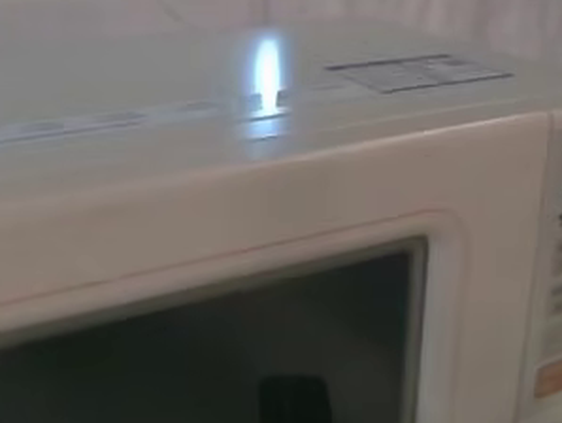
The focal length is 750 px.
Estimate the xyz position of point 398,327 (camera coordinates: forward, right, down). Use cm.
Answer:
(38.3, 5.8, 5.7)

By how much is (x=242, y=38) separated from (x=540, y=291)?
25.9cm

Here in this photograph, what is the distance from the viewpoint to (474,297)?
1.289 feet

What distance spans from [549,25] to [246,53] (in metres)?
0.513

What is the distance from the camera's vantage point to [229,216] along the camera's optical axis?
1.002 feet

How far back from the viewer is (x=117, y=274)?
0.290 m

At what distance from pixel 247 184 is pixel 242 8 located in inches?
14.79

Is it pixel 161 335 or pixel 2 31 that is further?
pixel 2 31

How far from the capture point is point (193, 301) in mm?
316

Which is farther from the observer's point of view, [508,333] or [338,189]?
[508,333]

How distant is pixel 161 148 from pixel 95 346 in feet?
0.276

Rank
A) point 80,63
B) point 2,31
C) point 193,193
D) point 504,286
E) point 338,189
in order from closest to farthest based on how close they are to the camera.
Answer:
point 193,193
point 338,189
point 504,286
point 80,63
point 2,31

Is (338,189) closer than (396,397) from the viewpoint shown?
Yes

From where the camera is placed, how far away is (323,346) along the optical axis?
0.364 meters

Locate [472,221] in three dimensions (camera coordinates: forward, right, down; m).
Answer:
(0.372, 0.093, 0.004)

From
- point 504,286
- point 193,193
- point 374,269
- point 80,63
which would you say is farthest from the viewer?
point 80,63

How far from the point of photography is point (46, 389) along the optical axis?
0.980 feet

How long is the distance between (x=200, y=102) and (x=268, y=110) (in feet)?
0.117

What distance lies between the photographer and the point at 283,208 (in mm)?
317

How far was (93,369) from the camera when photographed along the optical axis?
1.004ft

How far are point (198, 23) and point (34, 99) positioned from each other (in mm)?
271

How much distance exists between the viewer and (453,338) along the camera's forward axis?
0.398 m

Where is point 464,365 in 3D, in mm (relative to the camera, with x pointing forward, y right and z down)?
(409, 96, 80)
